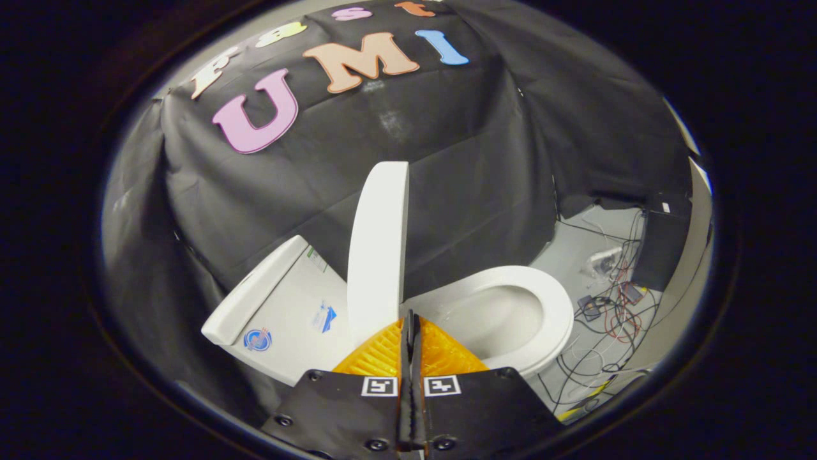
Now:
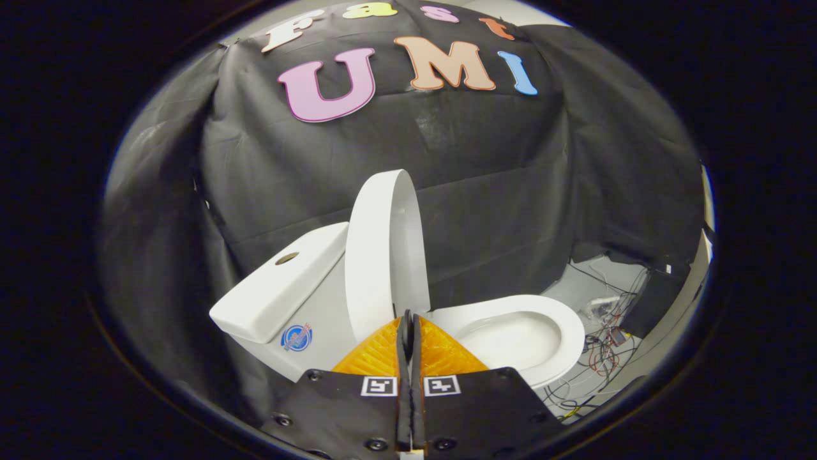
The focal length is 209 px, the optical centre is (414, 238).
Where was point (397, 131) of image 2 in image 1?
[330, 137]
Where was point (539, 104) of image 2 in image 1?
[473, 71]
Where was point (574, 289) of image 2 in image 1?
[571, 247]
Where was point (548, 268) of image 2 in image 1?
[536, 230]
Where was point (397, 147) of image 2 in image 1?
[337, 152]
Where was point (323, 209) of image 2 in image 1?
[287, 228]
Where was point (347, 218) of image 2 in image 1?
[310, 229]
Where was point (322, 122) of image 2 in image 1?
[262, 150]
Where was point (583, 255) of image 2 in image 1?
[573, 209]
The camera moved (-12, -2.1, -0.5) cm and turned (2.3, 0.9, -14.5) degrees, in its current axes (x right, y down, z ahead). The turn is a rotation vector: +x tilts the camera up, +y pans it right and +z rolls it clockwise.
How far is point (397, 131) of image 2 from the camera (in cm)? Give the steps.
In image 1: (330, 137)
Lens distortion: too large to triangulate
Estimated depth: about 55.0 cm
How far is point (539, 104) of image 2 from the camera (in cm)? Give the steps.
In image 1: (473, 71)
Lens distortion: too large to triangulate
Estimated depth: about 59.9 cm
